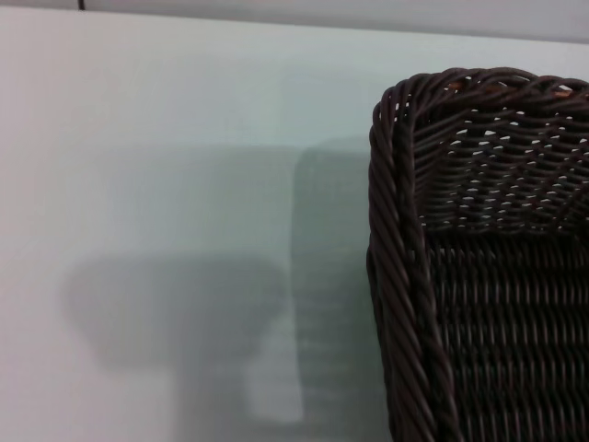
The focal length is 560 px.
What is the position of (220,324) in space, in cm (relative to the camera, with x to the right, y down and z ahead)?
(-4.4, 6.5, 36.3)

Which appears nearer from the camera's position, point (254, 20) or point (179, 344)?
point (179, 344)

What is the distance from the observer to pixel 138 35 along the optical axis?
18.47 inches

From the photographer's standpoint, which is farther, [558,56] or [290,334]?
[558,56]

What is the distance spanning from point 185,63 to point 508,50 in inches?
11.99

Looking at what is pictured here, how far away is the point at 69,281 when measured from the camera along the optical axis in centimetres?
36.0

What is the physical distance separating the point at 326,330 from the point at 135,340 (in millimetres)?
122

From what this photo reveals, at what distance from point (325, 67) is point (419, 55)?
9.3 cm

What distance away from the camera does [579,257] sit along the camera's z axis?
0.410 meters

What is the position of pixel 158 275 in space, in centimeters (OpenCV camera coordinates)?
(-8.6, 3.5, 37.2)

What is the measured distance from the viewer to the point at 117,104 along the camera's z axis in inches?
17.03

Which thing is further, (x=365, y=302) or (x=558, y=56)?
(x=558, y=56)

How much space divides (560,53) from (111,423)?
50.9 centimetres

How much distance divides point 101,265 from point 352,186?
0.192 metres

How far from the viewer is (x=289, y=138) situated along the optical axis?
1.462ft

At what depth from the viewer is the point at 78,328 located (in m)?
0.347

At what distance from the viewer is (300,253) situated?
0.398 m

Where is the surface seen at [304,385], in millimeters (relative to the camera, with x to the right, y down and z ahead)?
(10, 102, 353)

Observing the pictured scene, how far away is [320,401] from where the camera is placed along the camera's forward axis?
1.145 ft

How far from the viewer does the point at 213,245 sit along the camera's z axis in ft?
1.278

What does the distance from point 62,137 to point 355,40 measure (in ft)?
0.882
